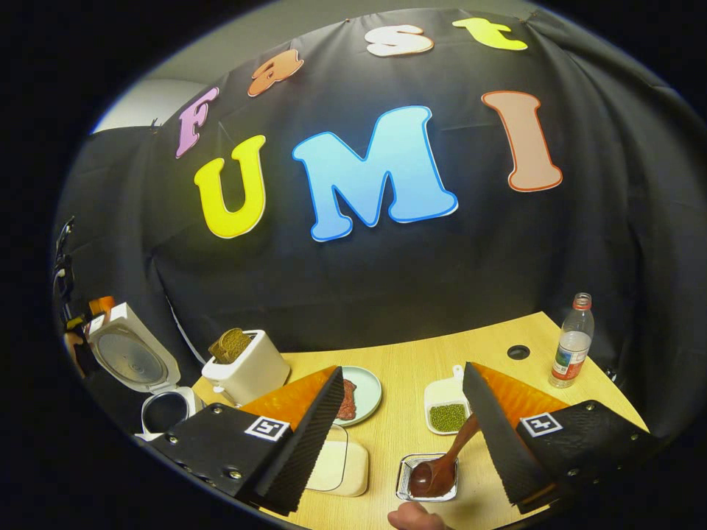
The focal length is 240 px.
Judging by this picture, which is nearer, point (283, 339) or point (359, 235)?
point (359, 235)

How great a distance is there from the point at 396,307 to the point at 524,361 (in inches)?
12.56

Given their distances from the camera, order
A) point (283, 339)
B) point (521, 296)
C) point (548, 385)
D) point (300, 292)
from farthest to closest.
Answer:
point (283, 339)
point (300, 292)
point (521, 296)
point (548, 385)

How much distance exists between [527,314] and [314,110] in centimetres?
77.7

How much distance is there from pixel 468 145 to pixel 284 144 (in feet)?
1.368

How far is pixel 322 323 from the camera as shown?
597mm

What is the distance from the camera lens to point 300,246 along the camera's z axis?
54.1 cm

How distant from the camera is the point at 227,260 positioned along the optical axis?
608 mm

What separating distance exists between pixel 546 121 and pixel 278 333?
3.085 feet

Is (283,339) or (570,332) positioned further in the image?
(283,339)

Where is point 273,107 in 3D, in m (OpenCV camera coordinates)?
(-0.246, -0.473, 0.474)

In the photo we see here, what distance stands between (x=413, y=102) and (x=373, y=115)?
9.3cm

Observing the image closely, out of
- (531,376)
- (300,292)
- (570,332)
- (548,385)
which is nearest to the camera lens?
(570,332)

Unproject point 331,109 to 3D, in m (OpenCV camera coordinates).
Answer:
(-0.073, -0.408, 0.436)

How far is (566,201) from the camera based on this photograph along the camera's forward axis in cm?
34.1

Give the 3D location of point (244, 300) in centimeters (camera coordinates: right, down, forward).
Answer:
(-32.4, 11.4, 63.6)

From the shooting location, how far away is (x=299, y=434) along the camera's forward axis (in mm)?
68

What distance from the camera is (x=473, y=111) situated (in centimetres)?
34.6

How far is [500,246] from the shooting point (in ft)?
1.377

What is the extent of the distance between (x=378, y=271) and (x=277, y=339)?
40.8cm

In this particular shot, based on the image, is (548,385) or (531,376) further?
(531,376)

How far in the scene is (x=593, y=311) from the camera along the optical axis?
0.383m

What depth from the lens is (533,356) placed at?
13.42 inches
